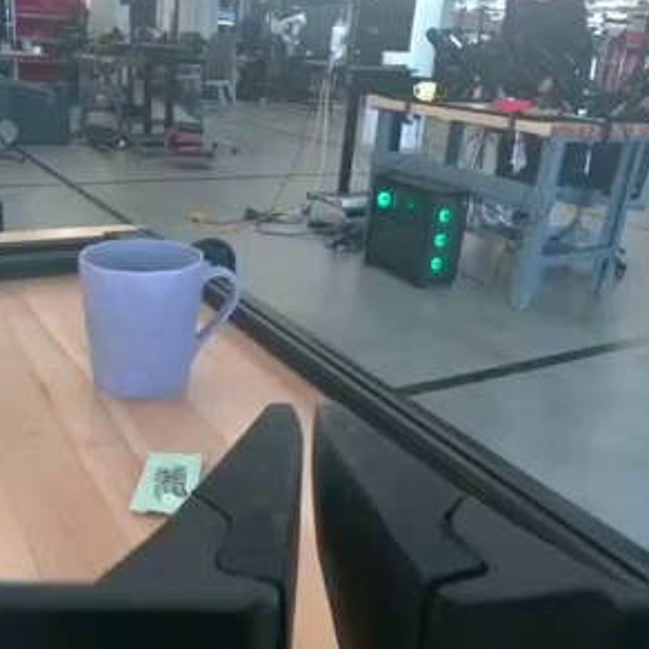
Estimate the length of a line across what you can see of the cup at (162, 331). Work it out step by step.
Physical span ~ 12.3 cm
Edge pixels: (156, 240), (167, 397)
Apparent span = sqrt((167 - 156)**2 + (397 - 240)**2) = 157 px
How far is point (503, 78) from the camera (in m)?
3.171
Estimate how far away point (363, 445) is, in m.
0.091
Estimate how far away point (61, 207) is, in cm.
396.5
